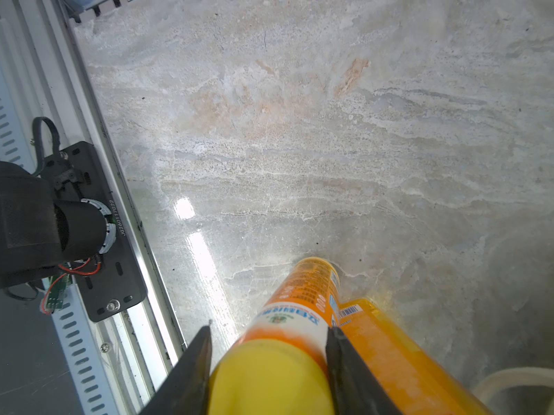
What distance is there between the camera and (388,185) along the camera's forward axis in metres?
0.281

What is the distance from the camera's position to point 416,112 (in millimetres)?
284

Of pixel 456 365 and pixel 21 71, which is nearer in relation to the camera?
pixel 456 365

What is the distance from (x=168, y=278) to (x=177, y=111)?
0.193 meters

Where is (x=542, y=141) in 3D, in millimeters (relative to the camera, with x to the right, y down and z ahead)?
(315, -73, 279)

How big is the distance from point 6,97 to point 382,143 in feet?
1.577

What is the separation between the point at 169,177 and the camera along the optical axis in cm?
28.8

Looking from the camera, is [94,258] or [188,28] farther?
[188,28]

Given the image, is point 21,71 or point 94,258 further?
point 21,71

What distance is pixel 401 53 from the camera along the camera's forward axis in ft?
0.944

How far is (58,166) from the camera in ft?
0.894

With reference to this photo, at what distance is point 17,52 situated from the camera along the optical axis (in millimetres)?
296

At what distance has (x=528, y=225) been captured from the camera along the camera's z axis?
27.5 centimetres

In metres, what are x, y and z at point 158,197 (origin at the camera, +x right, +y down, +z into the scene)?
(-0.147, -0.011, 0.287)

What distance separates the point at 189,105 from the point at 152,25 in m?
0.110

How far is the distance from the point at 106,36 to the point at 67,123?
0.116 meters

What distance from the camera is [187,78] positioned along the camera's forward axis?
11.53 inches

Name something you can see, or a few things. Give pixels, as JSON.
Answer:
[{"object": "soap bottle", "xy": [296, 305]}]
